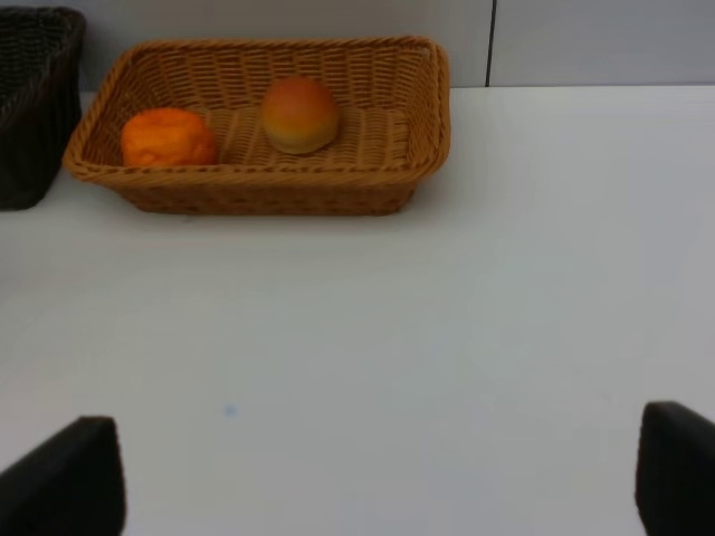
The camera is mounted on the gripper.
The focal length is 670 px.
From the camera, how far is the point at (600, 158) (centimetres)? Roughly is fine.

57 cm.

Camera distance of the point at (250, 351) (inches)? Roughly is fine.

18 in.

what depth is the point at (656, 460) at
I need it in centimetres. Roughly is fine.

11 cm.

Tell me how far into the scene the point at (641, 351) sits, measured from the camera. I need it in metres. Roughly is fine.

0.44 m.

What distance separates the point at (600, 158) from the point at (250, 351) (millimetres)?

335 mm.

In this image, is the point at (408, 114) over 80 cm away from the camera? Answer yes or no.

No.

